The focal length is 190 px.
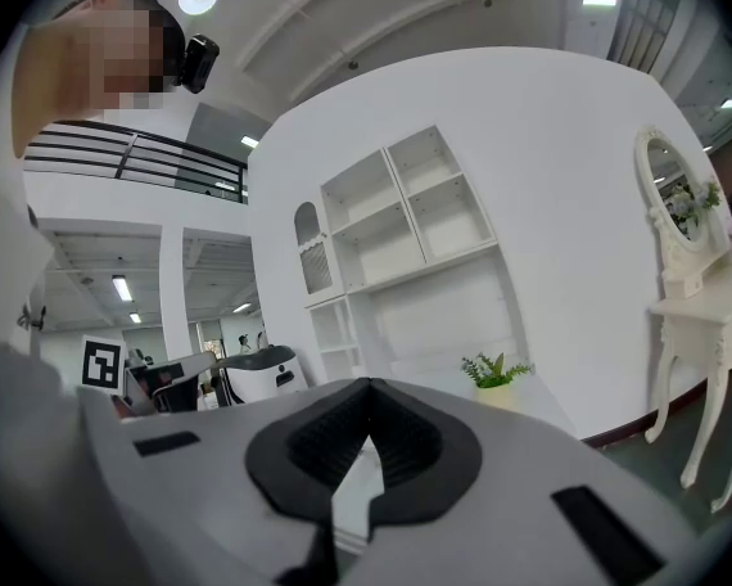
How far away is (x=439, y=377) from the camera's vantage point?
0.864 m

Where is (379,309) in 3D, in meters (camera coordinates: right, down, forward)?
(0.081, 0.098, 1.171)

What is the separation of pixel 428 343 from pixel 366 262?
0.588 metres

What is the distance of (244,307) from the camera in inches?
217.83

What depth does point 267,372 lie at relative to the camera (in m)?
1.186

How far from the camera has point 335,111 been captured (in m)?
1.282

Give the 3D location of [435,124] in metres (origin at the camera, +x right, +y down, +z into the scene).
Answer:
(0.318, -0.780, 0.688)

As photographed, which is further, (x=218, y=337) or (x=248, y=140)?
(x=218, y=337)

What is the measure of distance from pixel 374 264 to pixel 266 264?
127.1 centimetres

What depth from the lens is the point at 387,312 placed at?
1.149m

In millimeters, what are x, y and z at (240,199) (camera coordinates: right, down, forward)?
(-1681, -1230, 2192)

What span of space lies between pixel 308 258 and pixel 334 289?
0.823ft

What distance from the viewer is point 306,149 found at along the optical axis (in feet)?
4.814

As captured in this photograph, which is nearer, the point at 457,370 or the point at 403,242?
the point at 457,370

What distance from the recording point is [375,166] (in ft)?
3.087

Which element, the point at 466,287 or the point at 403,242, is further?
the point at 403,242

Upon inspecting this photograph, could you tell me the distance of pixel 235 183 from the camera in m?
2.193

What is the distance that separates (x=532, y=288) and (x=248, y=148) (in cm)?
592.4

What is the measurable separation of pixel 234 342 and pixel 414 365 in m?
7.124

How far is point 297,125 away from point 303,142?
35.7 centimetres

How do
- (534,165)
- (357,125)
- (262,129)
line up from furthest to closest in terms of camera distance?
1. (262,129)
2. (357,125)
3. (534,165)

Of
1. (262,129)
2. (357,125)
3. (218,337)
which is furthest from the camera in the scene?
(218,337)

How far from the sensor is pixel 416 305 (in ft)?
3.455
